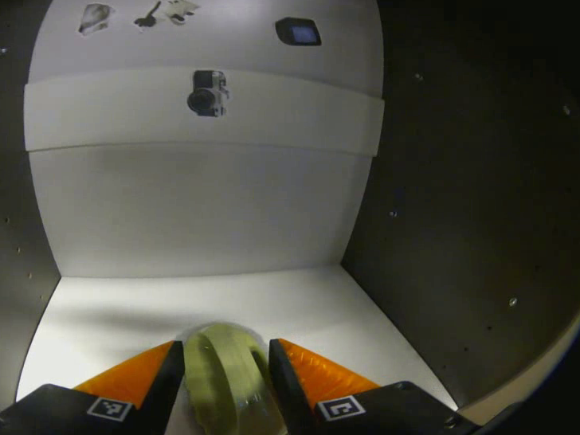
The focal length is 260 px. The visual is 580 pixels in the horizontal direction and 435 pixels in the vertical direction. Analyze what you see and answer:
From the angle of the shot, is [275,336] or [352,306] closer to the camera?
[275,336]

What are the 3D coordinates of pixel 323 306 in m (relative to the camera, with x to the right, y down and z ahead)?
(0.039, 0.105, 0.255)

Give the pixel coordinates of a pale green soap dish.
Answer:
(231, 393)

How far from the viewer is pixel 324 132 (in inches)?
9.41

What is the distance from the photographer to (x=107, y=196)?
0.19 metres

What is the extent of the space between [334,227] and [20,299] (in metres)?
0.34

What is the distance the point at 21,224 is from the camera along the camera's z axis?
125 millimetres

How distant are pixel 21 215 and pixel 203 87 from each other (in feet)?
0.68

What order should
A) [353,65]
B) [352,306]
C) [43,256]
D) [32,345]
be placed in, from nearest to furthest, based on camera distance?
[32,345] → [43,256] → [353,65] → [352,306]

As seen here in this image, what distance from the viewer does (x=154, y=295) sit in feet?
0.71

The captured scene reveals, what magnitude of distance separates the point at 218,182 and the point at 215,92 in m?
0.09

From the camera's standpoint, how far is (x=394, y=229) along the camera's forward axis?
257 millimetres

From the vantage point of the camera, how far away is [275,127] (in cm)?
21.9

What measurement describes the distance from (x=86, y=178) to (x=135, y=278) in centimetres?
13.6

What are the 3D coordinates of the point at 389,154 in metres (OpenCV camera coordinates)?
(0.112, -0.076, 0.257)

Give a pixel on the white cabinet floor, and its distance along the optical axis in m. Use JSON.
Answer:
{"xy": [195, 302], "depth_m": 0.224}

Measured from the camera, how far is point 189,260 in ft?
0.82

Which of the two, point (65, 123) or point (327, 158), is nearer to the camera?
point (65, 123)

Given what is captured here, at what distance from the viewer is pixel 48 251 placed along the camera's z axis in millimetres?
171
